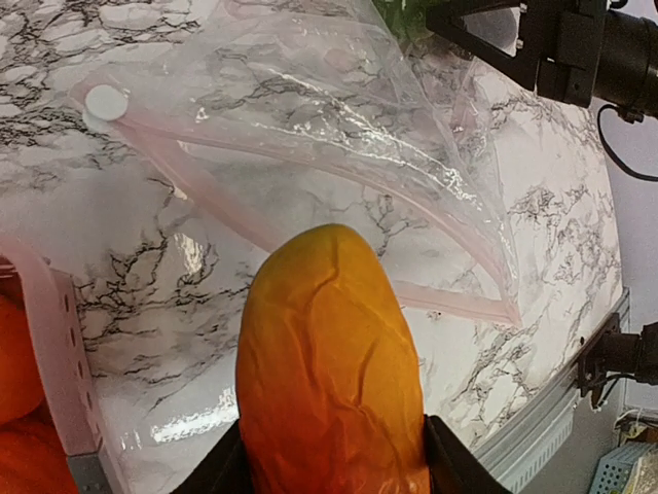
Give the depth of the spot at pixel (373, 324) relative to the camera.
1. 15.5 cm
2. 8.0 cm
2
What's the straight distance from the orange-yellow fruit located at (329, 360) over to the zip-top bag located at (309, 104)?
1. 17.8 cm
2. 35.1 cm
1
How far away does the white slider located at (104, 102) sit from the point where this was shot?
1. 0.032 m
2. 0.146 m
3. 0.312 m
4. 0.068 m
2
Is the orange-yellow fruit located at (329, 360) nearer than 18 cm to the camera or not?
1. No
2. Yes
2
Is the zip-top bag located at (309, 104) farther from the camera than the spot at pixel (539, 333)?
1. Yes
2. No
2
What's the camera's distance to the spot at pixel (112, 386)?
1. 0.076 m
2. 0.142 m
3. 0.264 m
2
